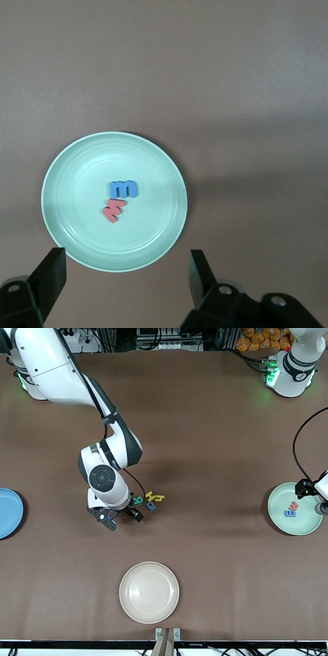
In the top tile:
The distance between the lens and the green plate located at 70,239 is 37.8 cm.
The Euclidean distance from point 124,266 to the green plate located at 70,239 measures 8.8 cm.
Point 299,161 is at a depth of 39.0 cm.
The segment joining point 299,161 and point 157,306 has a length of 30.7 cm.
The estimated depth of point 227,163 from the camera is 38.4 cm.
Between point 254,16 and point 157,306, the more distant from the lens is point 157,306.
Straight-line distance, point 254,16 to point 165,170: 23.4 cm.
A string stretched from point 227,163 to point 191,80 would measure 12.6 cm.
